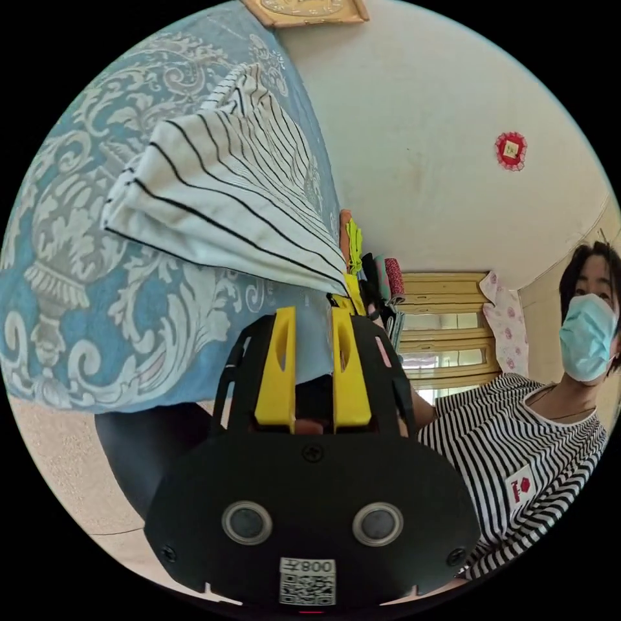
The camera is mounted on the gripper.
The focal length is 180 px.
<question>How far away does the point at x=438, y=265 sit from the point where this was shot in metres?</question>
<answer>2.112</answer>
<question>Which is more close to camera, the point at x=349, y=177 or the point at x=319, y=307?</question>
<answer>point at x=319, y=307</answer>
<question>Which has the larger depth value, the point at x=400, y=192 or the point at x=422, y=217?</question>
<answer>point at x=422, y=217</answer>
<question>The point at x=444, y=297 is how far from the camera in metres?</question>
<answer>2.123</answer>
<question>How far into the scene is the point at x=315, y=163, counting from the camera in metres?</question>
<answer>0.669</answer>
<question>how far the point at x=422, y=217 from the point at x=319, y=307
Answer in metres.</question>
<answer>1.531</answer>
